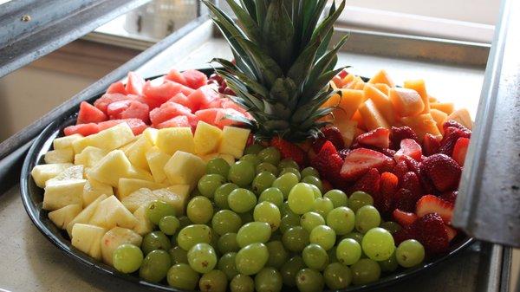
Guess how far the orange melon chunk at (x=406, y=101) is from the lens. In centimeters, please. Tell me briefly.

The camera is 76.6 centimeters from the orange melon chunk at (x=406, y=101).

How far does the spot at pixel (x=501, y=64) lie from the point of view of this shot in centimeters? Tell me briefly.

I'd say 60.5 centimeters.

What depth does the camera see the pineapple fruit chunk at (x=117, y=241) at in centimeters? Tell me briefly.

Around 64.0 centimeters.

